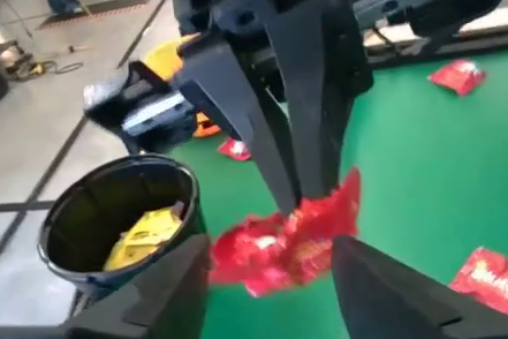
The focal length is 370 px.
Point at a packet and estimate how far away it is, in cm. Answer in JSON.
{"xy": [290, 242], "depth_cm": 12.5}
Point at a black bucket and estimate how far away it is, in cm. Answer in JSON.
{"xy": [118, 224], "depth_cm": 49.1}
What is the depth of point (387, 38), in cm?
76.3
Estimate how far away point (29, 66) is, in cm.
364.2
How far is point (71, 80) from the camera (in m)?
3.241
